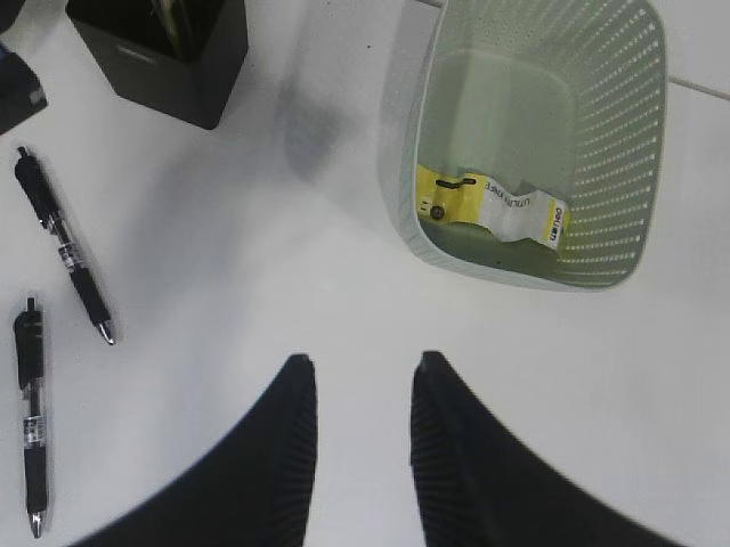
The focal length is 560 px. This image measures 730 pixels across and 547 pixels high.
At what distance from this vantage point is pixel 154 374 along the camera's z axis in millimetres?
375

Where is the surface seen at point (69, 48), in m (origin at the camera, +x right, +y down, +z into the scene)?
(-0.212, -0.145, 0.402)

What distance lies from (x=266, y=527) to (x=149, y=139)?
38.1 cm

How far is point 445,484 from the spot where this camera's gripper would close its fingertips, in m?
0.04

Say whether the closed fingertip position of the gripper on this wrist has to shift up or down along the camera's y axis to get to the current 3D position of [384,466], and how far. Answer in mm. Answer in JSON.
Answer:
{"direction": "down", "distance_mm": 123}

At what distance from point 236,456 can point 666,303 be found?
439 millimetres

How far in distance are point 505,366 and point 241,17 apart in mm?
302

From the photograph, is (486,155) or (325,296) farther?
(486,155)

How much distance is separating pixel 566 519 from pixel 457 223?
36.0 centimetres

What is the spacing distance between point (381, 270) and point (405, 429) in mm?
113

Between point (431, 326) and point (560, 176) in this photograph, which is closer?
point (431, 326)

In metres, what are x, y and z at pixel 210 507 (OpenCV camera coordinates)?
(-0.019, 0.030, 0.067)

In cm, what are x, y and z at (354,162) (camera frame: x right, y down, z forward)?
(-1.0, -6.7, 42.0)

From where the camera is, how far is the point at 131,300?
0.38m

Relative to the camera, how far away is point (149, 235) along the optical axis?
38.9 centimetres

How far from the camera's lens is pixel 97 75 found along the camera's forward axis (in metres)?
0.40

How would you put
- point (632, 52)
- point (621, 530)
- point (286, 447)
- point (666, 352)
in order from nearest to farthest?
point (621, 530)
point (286, 447)
point (632, 52)
point (666, 352)

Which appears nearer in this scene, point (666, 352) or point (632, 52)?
point (632, 52)

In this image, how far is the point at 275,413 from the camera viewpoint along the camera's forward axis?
9.1 cm

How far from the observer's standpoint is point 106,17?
324 millimetres

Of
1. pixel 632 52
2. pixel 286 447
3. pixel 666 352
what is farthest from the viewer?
pixel 666 352

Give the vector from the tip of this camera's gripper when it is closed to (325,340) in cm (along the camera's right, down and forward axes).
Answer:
(-2.8, 3.7, 27.3)

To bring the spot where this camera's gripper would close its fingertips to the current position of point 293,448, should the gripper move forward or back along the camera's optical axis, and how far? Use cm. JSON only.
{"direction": "back", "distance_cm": 3.3}

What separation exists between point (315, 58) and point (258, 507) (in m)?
0.41

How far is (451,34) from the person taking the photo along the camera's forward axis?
42.5 cm

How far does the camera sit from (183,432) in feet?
1.22

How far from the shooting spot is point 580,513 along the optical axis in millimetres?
65
